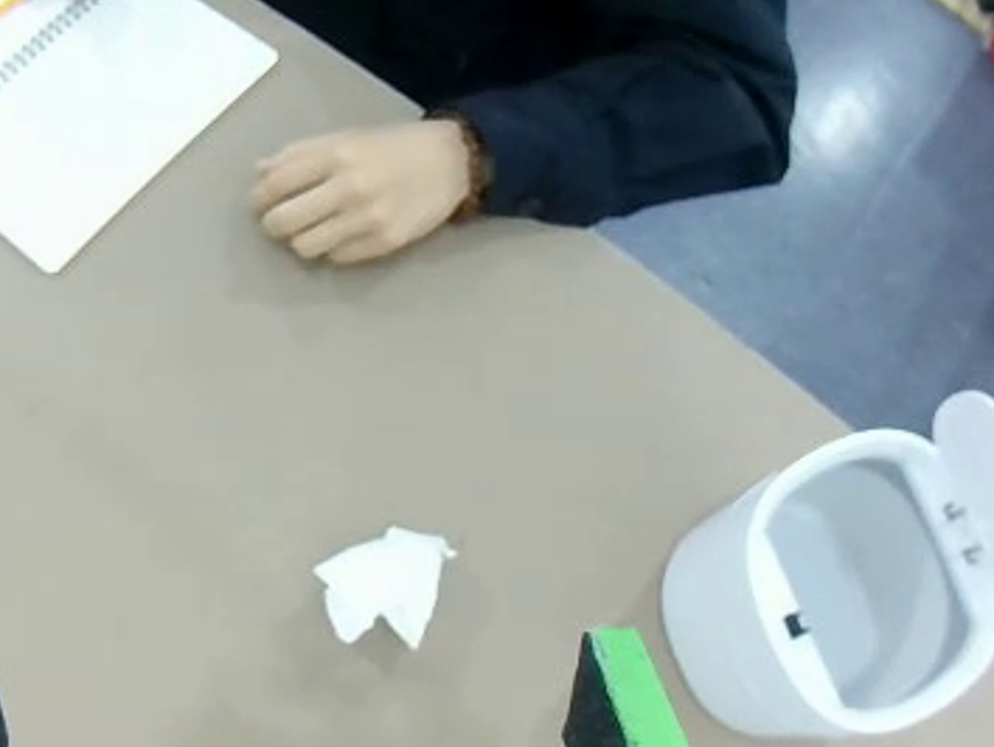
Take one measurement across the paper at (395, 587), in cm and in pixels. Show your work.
Physical size ~ 6.9 cm
Endpoints: (315, 578), (440, 593)
Size in the image = sqrt((440 - 315)**2 + (593 - 578)**2) = 126 px
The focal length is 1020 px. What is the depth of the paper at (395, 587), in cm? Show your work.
Depth = focal length * physical size / size in the image = 1020 * 6.9 / 126 = 55.9 cm
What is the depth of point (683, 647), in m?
0.52
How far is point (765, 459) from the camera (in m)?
0.58
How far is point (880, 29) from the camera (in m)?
1.80
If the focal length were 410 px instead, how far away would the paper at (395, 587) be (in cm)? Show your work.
Depth = focal length * physical size / size in the image = 410 * 6.9 / 126 = 22.5 cm
